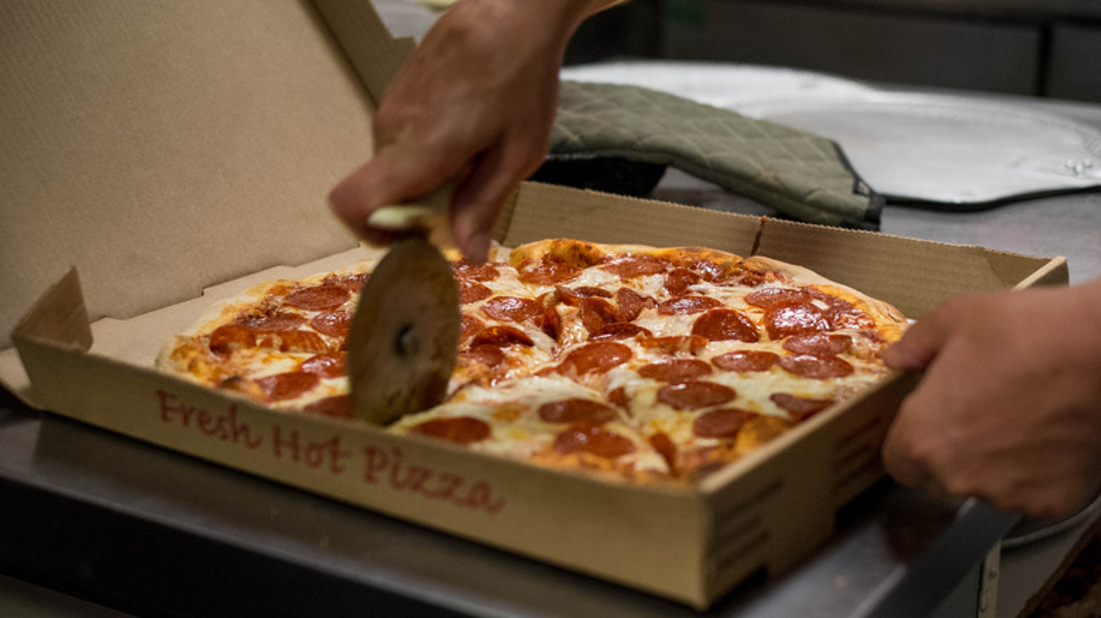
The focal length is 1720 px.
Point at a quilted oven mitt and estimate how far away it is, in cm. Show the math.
Pixel: (713, 150)
Opposite edges: (561, 105), (880, 201)
Size in pixels = √((880 - 561)² + (201 - 105)²) = 333 px
Actual size ≈ 24.5 cm
Distance from the camera = focal length × actual size / size in pixels = 1720 × 24.5 / 333 = 126.5 cm
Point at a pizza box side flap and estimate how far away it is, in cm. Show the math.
Pixel: (390, 473)
Opposite edges: (28, 371), (700, 558)
Size in pixels = √((700 - 28)² + (558 - 371)²) = 698 px
Actual size ≈ 29.7 cm
Distance from the camera = focal length × actual size / size in pixels = 1720 × 29.7 / 698 = 73.2 cm
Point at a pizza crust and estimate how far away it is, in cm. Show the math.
Pixel: (580, 357)
Opposite edges: (163, 352), (891, 340)
Size in pixels = √((891 - 163)² + (352 - 340)²) = 728 px
Actual size ≈ 39.4 cm
Distance from the camera = focal length × actual size / size in pixels = 1720 × 39.4 / 728 = 93.1 cm
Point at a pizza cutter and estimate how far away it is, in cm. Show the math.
Pixel: (407, 318)
Opposite edges: (387, 422), (426, 196)
Size in pixels = √((426 - 387)² + (422 - 196)²) = 229 px
Actual size ≈ 10.8 cm
Distance from the camera = focal length × actual size / size in pixels = 1720 × 10.8 / 229 = 81.1 cm
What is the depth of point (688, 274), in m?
1.080
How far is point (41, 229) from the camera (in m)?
1.008
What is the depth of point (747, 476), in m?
0.677
